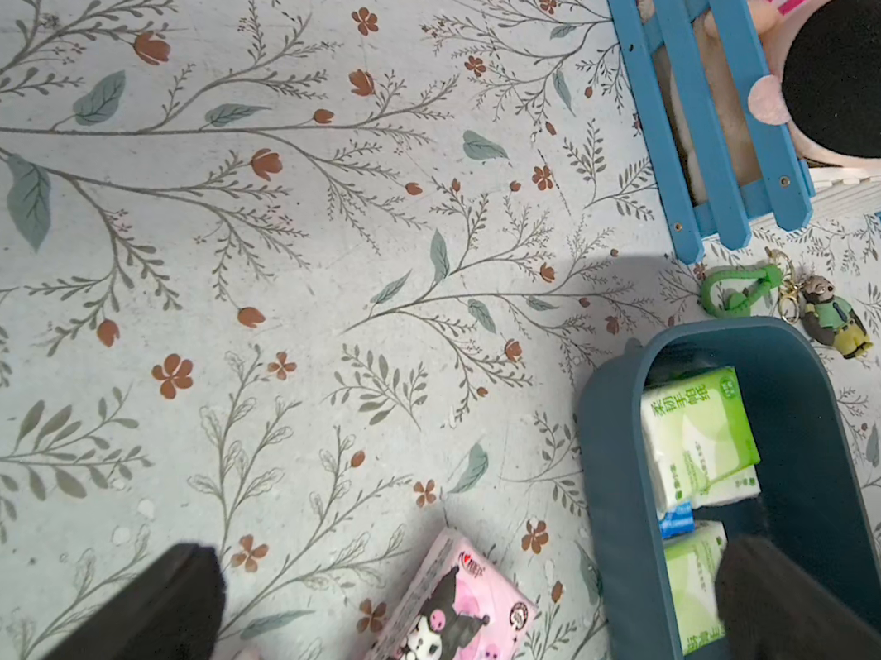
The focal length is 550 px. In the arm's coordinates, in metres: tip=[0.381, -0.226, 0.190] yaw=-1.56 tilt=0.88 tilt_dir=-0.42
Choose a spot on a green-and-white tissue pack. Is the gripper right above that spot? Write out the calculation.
Green-and-white tissue pack: pixel (696, 421)
Where the gripper would land: (298, 494)
Offset right in the picture ≈ 0.192 m
Offset up in the picture ≈ 0.032 m
Picture right, in the arm's axes = (cos(yaw), sin(yaw)) = (cos(-1.56), sin(-1.56)) = (0.011, -1.000)
Picture up, in the arm's axes = (-sin(yaw), cos(yaw)) = (1.000, 0.011)
Move = offset right · picture right + offset up · picture up = 0.192 · (0.011, -1.000) + 0.032 · (1.000, 0.011) = (0.034, -0.192) m
Target = tip + move = (0.381, -0.226) + (0.034, -0.192) = (0.415, -0.418) m
Distance to move = √(0.034² + (-0.192)²) = 0.195 m
Lined up (within 0.02 m)? 0.195 ≥ 0.02, so no
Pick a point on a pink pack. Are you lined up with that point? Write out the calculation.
Pink pack: pixel (442, 652)
Where the gripper would land: (298, 494)
Offset right in the picture ≈ 0.061 m
Offset up in the picture ≈ -0.060 m
Picture right, in the arm's axes = (cos(yaw), sin(yaw)) = (cos(-1.56), sin(-1.56)) = (0.011, -1.000)
Picture up, in the arm's axes = (-sin(yaw), cos(yaw)) = (1.000, 0.011)
Move = offset right · picture right + offset up · picture up = 0.061 · (0.011, -1.000) + (-0.060) · (1.000, 0.011) = (-0.059, -0.062) m
Target = tip + move = (0.381, -0.226) + (-0.059, -0.062) = (0.322, -0.288) m
Distance to move = √((-0.059)² + (-0.062)²) = 0.086 m
Lined up (within 0.02 m)? 0.086 ≥ 0.02, so no
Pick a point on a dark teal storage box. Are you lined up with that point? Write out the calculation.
Dark teal storage box: pixel (806, 514)
Where the gripper would land: (298, 494)
Offset right in the picture ≈ 0.317 m
Offset up in the picture ≈ -0.020 m
Picture right, in the arm's axes = (cos(yaw), sin(yaw)) = (cos(-1.56), sin(-1.56)) = (0.011, -1.000)
Picture up, in the arm's axes = (-sin(yaw), cos(yaw)) = (1.000, 0.011)
Move = offset right · picture right + offset up · picture up = 0.317 · (0.011, -1.000) + (-0.020) · (1.000, 0.011) = (-0.017, -0.317) m
Target = tip + move = (0.381, -0.226) + (-0.017, -0.317) = (0.364, -0.543) m
Distance to move = √((-0.017)² + (-0.317)²) = 0.317 m
Lined up (within 0.02 m)? 0.317 ≥ 0.02, so no
